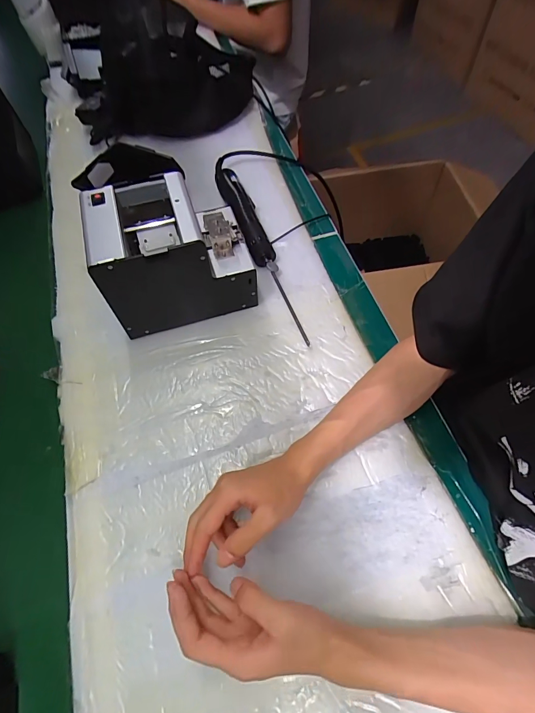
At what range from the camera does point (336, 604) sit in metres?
0.349

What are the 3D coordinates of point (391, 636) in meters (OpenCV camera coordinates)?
(0.100, 0.226, 0.300)

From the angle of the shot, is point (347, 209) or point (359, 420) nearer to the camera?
point (359, 420)

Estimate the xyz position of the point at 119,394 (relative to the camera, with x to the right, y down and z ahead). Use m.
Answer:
(-0.183, 0.047, 0.459)

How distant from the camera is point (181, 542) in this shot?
0.376m

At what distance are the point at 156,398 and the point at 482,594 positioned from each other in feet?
1.296

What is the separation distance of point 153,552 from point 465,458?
353 millimetres

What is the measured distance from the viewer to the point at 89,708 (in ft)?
1.038

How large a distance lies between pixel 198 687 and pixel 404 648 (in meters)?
0.182

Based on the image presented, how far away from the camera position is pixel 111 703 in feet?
1.042

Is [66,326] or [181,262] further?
[66,326]

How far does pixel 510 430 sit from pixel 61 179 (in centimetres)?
77.9

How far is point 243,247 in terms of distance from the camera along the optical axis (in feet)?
1.577

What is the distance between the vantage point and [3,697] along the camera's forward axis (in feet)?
1.060

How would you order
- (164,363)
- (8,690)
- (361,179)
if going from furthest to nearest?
(361,179) → (164,363) → (8,690)

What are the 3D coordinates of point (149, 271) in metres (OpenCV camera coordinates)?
(-0.130, -0.094, 0.409)

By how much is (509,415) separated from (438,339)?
109mm

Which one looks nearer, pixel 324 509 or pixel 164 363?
pixel 324 509

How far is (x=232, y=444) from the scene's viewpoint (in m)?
0.428

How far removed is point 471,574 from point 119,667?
33.6 centimetres

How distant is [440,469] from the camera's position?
0.415 metres

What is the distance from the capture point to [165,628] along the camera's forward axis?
34.5 cm

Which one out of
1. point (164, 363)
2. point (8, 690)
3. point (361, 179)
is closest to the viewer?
point (8, 690)
